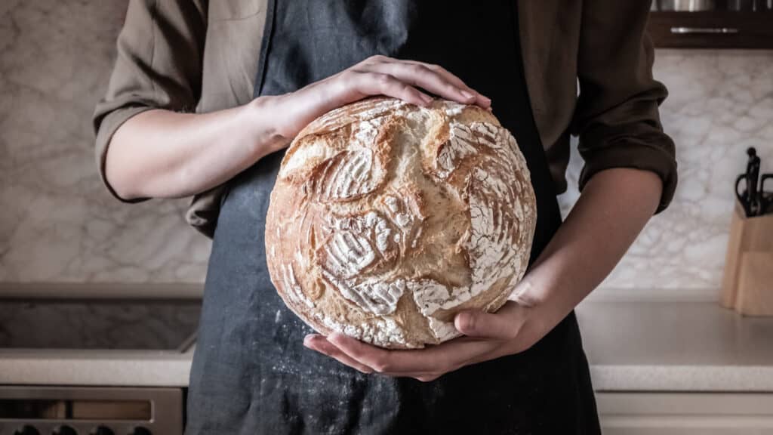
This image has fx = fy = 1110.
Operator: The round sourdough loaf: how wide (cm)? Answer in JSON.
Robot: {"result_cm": 23.1}
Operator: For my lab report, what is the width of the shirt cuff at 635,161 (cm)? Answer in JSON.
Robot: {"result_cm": 9.9}
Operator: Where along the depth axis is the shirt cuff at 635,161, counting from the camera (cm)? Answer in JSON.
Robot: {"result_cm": 116.6}
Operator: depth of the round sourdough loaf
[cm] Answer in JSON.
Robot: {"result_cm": 91.2}
